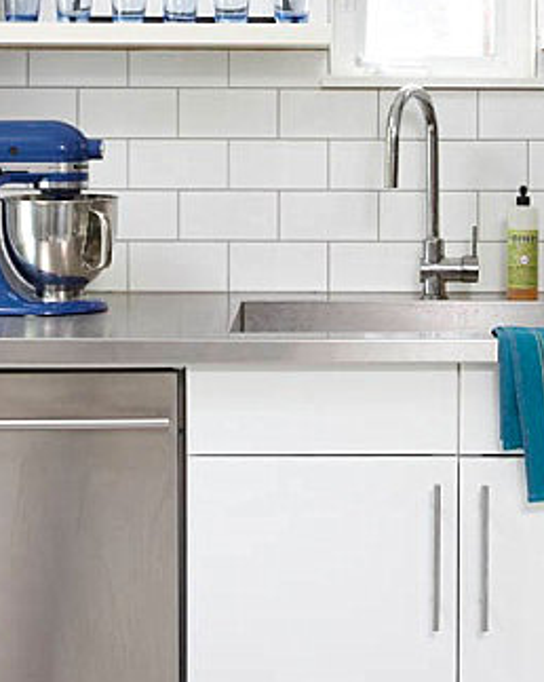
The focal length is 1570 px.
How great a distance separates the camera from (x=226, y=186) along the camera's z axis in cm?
326

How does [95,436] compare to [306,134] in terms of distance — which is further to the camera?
[306,134]

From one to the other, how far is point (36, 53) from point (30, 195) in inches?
20.2

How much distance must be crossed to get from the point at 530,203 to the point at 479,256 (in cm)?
15

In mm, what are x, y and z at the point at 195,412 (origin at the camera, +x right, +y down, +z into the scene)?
(-126, 117, 2592)

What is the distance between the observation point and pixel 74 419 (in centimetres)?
258

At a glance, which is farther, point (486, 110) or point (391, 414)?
point (486, 110)

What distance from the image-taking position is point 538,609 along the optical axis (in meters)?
2.63

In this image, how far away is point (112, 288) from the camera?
329 cm

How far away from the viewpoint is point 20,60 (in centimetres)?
324

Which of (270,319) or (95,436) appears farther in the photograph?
(270,319)

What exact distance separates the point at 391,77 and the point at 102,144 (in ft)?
2.01

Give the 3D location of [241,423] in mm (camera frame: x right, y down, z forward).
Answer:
(-50, 134, 2594)

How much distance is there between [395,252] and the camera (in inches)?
129

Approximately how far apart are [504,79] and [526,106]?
0.26 feet

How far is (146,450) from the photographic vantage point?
259 centimetres

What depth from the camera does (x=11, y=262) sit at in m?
2.86

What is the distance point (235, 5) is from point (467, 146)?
58cm

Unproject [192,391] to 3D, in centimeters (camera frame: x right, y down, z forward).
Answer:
(-13, 8, 259)

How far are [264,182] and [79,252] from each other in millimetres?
566

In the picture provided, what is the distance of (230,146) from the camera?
3.26m
